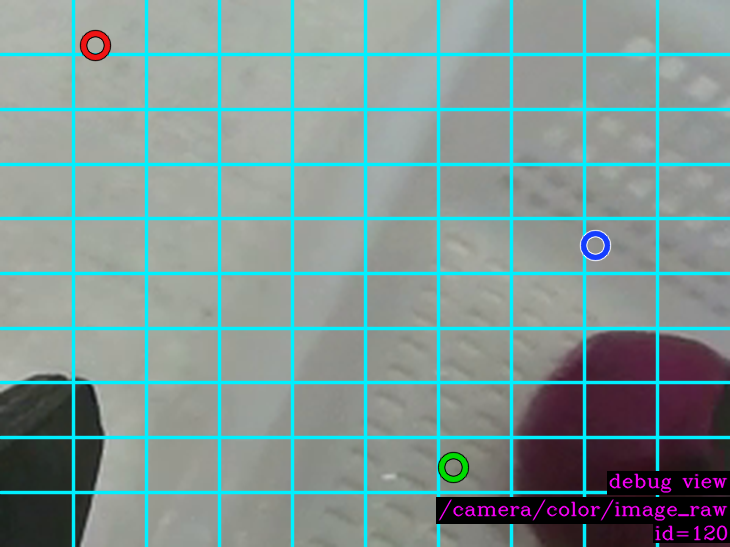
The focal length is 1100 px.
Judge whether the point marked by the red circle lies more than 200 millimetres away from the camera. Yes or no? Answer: yes
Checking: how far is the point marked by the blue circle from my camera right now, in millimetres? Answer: 337 millimetres
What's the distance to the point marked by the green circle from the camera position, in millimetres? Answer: 324 millimetres
